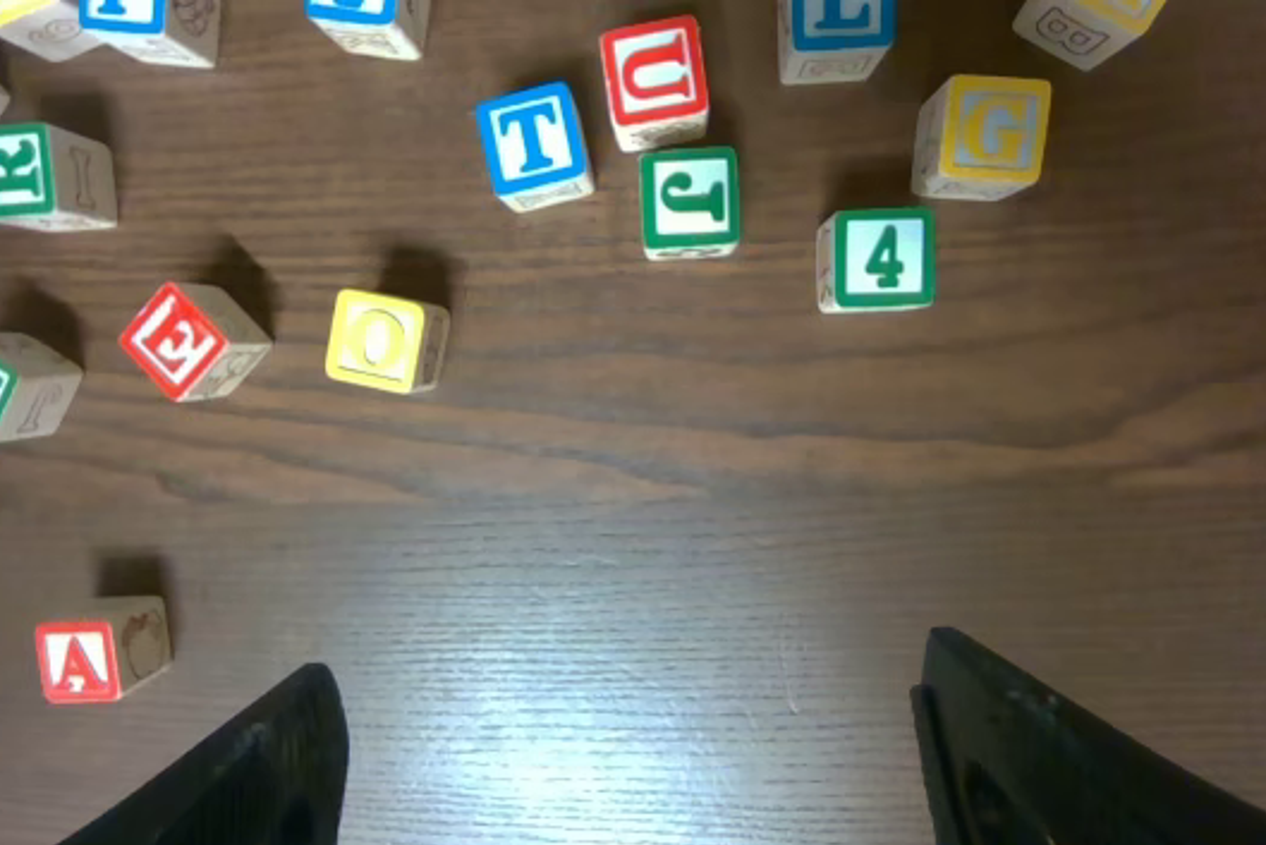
**Would a small pan to the left move the cube at pixel (872, 240) closer to the edge of the picture?**
yes

**If the camera pans left, will the cube at pixel (872, 240) drift toward the middle of the frame?**
no

